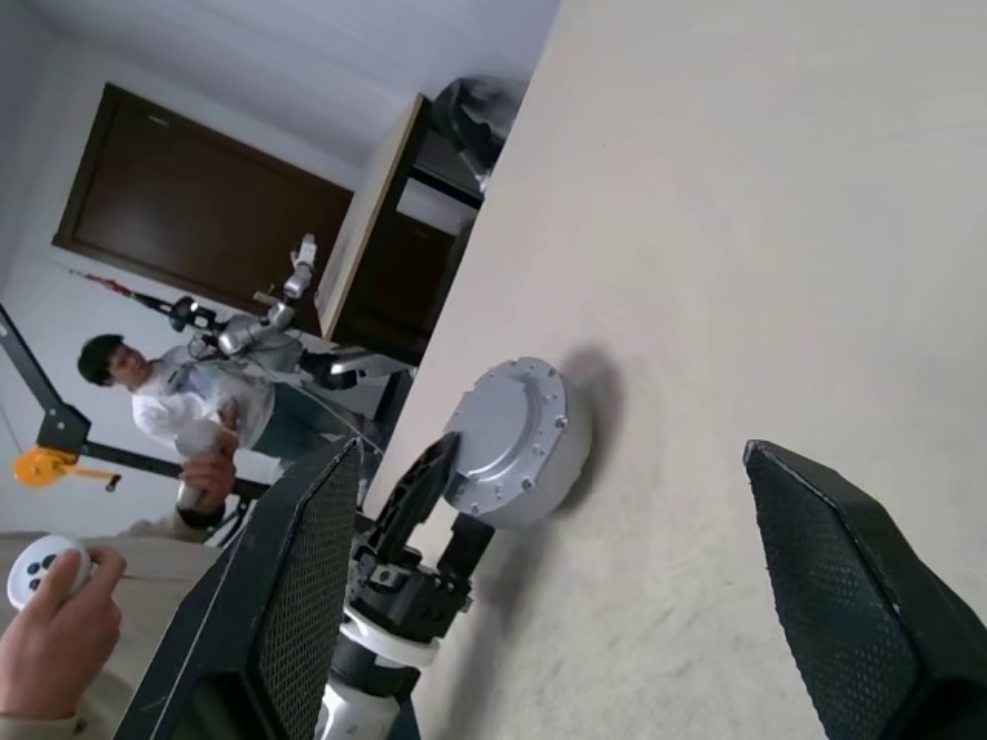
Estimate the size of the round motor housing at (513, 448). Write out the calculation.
Actual span: about 8.5 cm
Edge pixels: (474, 517), (557, 373)
Span in the image = sqrt((557 - 474)^2 + (517 - 373)^2) = 166 px
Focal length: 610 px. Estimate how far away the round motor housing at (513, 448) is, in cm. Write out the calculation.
Depth = focal length * actual span / span in the image = 610 * 8.5 / 166 = 31.2 cm
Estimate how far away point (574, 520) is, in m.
0.308
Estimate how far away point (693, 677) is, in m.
0.211
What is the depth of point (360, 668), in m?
0.296
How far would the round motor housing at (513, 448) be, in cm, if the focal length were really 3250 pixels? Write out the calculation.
Depth = focal length * actual span / span in the image = 3250 * 8.5 / 166 = 166.4 cm
